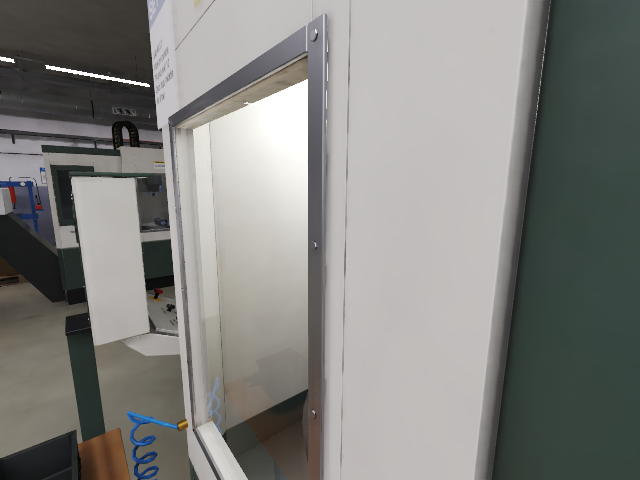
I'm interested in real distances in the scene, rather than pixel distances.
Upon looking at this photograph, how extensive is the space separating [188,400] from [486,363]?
2.868ft

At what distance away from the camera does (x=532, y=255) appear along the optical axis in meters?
0.182

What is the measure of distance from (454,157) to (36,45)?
8417mm

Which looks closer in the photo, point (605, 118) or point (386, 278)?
point (605, 118)

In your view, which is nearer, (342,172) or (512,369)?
(512,369)

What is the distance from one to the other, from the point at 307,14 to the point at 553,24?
0.206 meters

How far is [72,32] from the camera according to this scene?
203.35 inches

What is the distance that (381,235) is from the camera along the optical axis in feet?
0.801

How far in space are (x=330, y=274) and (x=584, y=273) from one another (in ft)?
0.622

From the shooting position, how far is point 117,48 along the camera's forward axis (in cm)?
576.6

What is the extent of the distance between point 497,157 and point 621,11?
0.078m

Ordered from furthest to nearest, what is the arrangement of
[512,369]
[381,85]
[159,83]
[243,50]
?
1. [159,83]
2. [243,50]
3. [381,85]
4. [512,369]

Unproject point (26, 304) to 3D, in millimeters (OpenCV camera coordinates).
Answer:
(-3790, 833, 3952)

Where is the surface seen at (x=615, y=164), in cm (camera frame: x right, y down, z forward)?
(14.5, -3.7, 15.0)

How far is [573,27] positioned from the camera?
0.157m

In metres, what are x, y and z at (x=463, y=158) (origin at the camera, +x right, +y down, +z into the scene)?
(0.088, -0.050, 0.187)

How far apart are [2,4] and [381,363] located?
7.063 metres

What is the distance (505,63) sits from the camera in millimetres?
164

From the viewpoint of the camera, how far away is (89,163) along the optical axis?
3862 mm

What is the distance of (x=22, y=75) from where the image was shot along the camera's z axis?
19.590 ft

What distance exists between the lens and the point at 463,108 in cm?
18.4

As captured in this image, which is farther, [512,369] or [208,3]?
[208,3]

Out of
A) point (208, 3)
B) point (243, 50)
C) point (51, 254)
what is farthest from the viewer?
point (51, 254)
